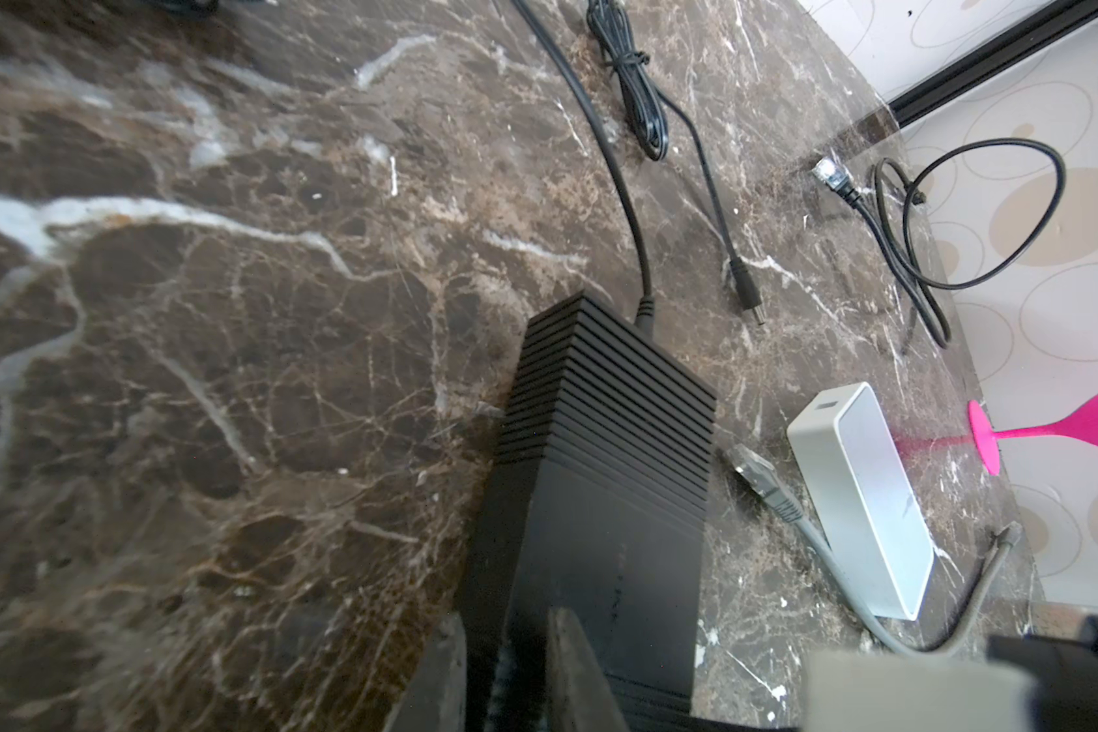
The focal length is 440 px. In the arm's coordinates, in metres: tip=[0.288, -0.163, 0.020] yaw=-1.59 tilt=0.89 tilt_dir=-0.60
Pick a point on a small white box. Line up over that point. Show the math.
Small white box: pixel (863, 495)
Where the gripper would land: (498, 644)
Offset right in the image ≈ 0.211 m
Offset up in the image ≈ 0.031 m
Image right, in the arm's axes = (cos(yaw), sin(yaw)) = (cos(-1.59), sin(-1.59)) = (-0.019, -1.000)
Image up, in the arm's axes = (-sin(yaw), cos(yaw)) = (1.000, -0.019)
Move = offset right × image right + offset up × image up = 0.211 × (-0.019, -1.000) + 0.031 × (1.000, -0.019) = (0.027, -0.212) m
Goal = tip + move = (0.288, -0.163) + (0.027, -0.212) = (0.315, -0.375) m
Distance to move = √(0.027² + (-0.212)²) = 0.214 m
Lined up to begin with (within 0.02 m)? 0.214 ≥ 0.02, so no
